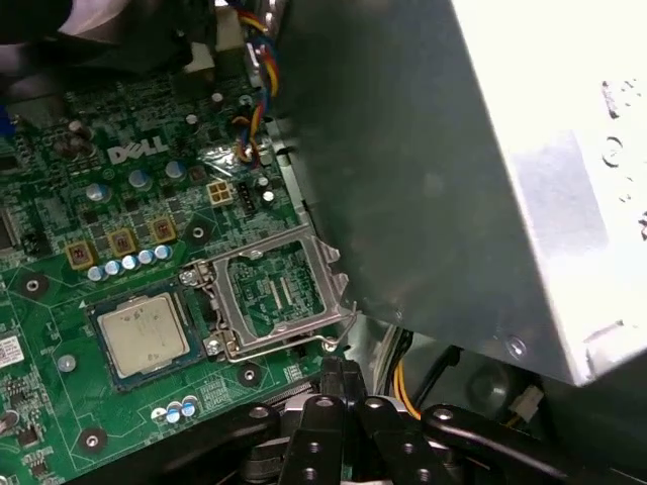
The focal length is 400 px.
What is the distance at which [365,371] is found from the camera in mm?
226

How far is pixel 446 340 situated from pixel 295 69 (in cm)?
12.2

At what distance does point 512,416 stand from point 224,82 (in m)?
0.250

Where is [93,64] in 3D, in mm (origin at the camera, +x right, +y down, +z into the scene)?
(-79, -65, 138)

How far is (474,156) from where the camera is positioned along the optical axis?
83 millimetres

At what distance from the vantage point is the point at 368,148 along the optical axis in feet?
0.416

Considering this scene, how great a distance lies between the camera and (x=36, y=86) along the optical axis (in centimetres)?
13.5

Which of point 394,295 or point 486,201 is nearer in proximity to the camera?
point 486,201

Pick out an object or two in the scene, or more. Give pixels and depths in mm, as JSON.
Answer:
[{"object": "socket", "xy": [207, 316], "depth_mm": 196}]

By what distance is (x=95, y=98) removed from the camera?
0.187 m

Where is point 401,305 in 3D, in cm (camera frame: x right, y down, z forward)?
(2.9, 2.0, 14.4)

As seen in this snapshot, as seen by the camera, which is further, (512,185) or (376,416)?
(376,416)

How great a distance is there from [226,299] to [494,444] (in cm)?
13.5

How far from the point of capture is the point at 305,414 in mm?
104

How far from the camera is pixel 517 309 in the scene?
87 millimetres

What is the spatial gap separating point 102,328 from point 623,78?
201 millimetres

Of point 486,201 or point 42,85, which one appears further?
point 42,85

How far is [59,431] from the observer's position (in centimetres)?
17.8
